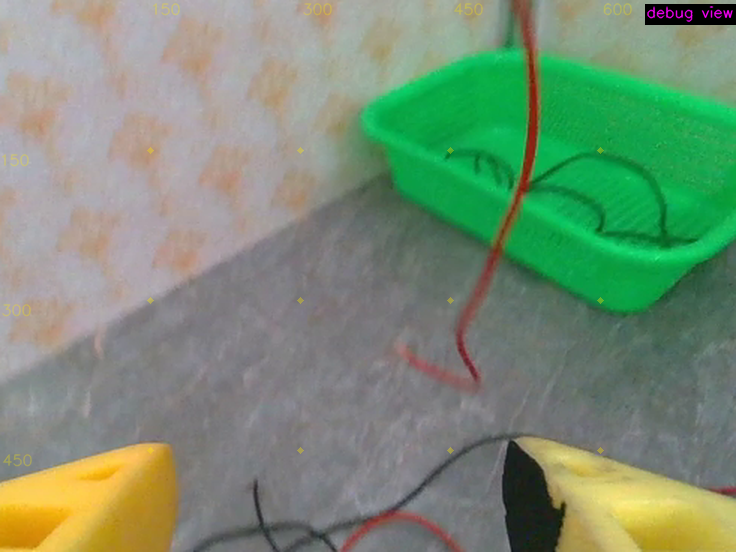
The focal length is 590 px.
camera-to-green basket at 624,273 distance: 46.9 centimetres.
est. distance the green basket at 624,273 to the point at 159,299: 42.3 centimetres.
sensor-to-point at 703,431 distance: 44.3 centimetres.
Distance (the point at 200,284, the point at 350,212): 18.7 centimetres.
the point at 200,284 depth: 59.6 centimetres.
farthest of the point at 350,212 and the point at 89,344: The point at 350,212.
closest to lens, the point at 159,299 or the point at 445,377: The point at 445,377.
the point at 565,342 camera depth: 51.0 centimetres.
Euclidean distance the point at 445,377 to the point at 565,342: 10.7 centimetres.
